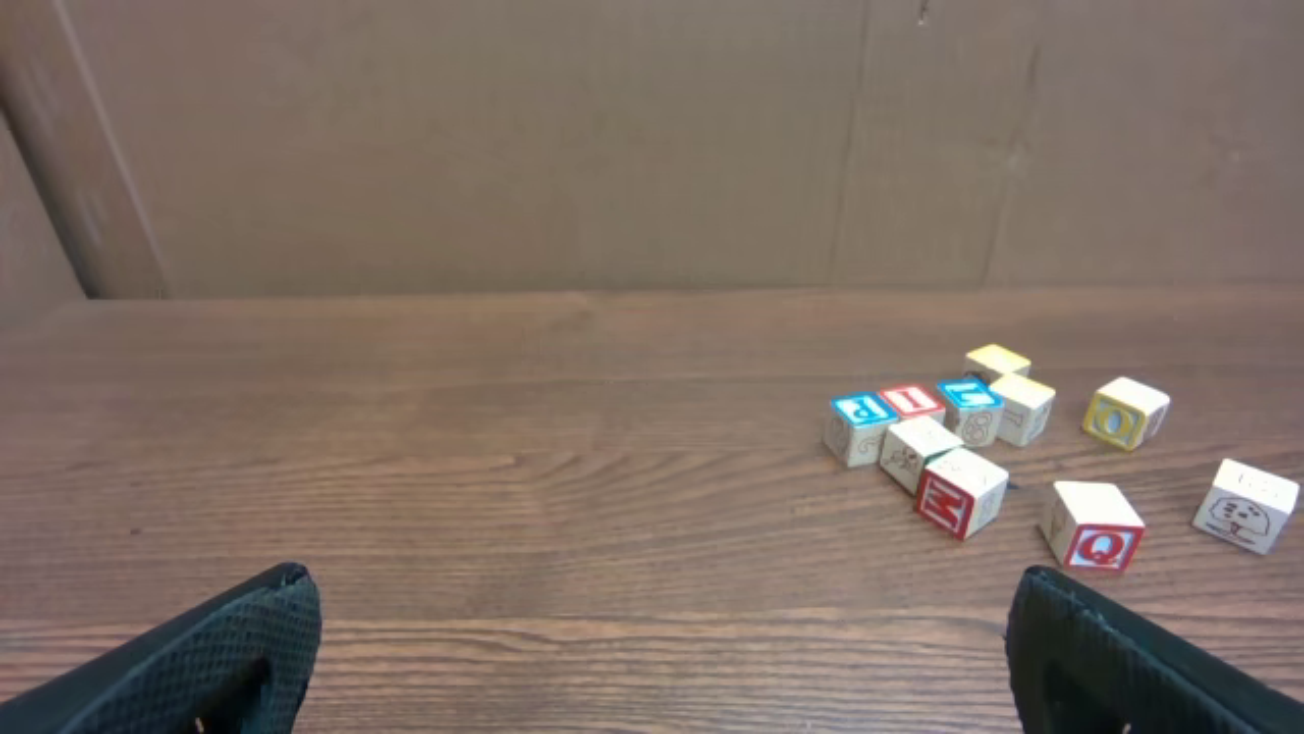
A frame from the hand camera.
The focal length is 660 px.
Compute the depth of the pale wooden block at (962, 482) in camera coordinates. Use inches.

The pale wooden block at (962, 482) sits about 13.0 inches away.

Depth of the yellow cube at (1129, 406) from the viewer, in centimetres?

Depth: 39.2 centimetres.

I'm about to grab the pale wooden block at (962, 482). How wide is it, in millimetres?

Around 40 millimetres across.

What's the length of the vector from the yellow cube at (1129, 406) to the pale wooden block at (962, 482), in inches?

Just about 5.8 inches.

